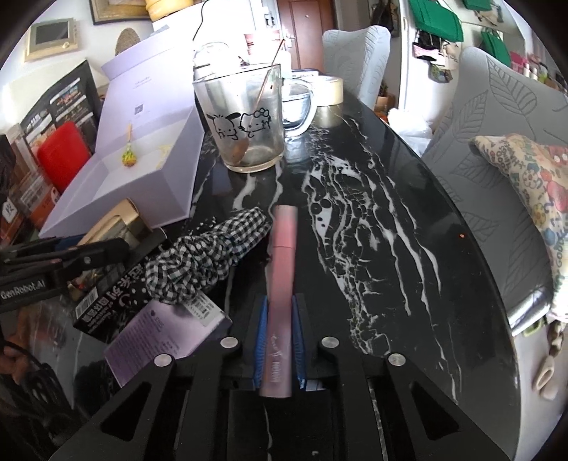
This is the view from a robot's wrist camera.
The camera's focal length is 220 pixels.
Of the two, point (162, 88) and point (402, 166), the one nearest the camera is point (402, 166).
Relative to the camera, point (401, 305) sits at a depth of 4.7 in.
Subtracting the depth of point (437, 317) from that of point (456, 153) gives 6.7 in.
The straight-line distance between point (402, 166) and point (162, 88) is 16.2 in.
